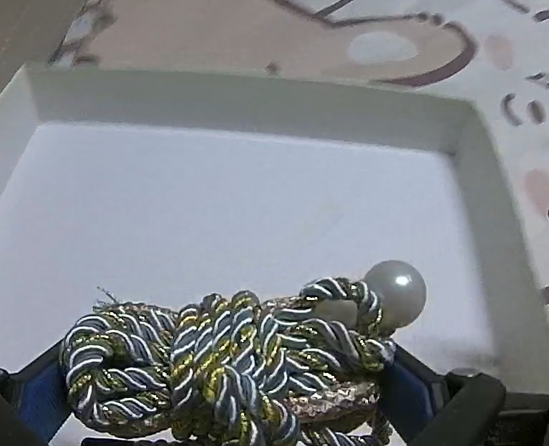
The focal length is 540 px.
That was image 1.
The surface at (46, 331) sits 26.0 centimeters from the camera.
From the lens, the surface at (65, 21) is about 49.2 centimeters away.
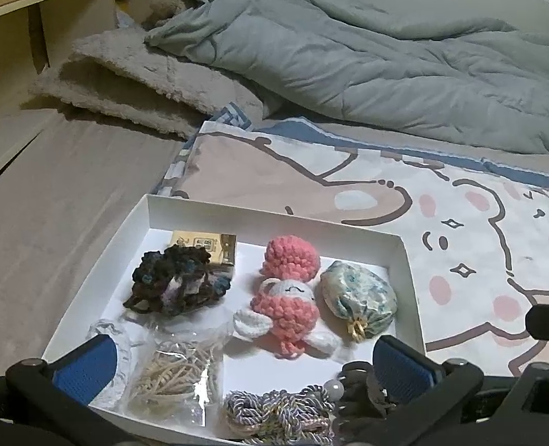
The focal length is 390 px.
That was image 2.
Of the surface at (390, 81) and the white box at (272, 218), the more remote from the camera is the surface at (390, 81).
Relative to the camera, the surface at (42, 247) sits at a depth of 45.0 centimeters.
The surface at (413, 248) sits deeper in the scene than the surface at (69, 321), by 19.0 centimeters.
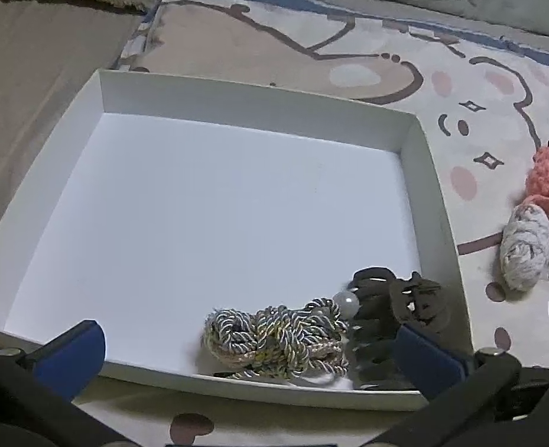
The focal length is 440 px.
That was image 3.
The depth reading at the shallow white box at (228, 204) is 36.0 centimeters.
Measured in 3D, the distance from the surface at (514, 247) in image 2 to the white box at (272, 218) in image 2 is 36.9 centimeters.
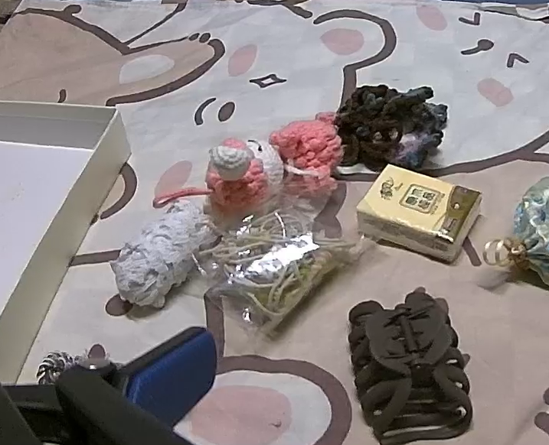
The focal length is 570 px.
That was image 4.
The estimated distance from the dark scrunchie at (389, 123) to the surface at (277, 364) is 20.2 centimeters.
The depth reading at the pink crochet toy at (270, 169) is 39.4 centimeters.
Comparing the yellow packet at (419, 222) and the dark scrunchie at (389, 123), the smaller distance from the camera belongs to the yellow packet.
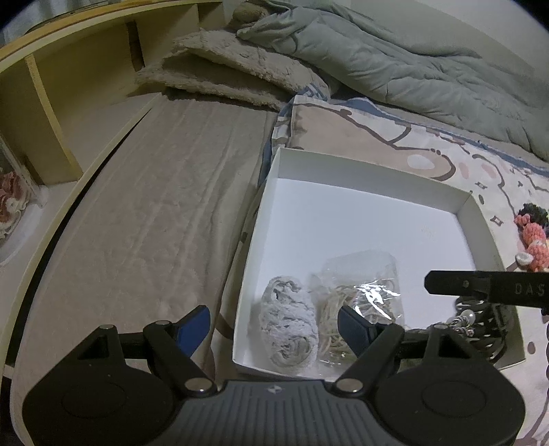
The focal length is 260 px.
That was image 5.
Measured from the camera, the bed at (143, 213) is 33.0 centimeters away.
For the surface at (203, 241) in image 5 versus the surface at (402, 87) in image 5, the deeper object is the surface at (402, 87) in image 5.
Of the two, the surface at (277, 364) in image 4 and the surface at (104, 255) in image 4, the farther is the surface at (104, 255) in image 4.
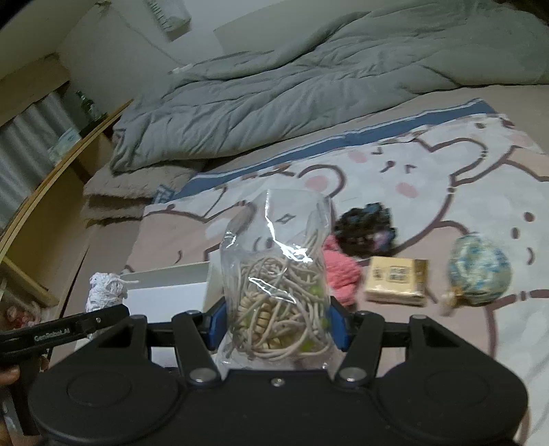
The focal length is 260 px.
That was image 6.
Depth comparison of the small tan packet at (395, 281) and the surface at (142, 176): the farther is the surface at (142, 176).
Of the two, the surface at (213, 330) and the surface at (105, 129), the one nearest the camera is the surface at (213, 330).
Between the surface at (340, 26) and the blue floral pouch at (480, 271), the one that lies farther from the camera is the surface at (340, 26).
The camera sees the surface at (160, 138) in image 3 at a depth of 39.9 centimeters.
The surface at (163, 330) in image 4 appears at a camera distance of 37.4 centimeters.
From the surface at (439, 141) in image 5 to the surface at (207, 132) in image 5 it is 50.6 centimeters.
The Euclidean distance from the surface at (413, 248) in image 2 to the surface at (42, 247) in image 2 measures 49.1 centimeters.
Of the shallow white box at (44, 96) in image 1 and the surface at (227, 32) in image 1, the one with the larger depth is the surface at (227, 32) in image 1.
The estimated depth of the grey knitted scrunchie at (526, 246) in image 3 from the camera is 31.5 centimeters.
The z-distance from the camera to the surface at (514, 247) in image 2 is 50.7 centimeters.
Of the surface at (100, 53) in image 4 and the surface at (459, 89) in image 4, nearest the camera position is the surface at (459, 89) in image 4.
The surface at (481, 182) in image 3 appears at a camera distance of 41.3 centimeters.
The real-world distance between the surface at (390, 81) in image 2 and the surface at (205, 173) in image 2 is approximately 49.1 centimeters.
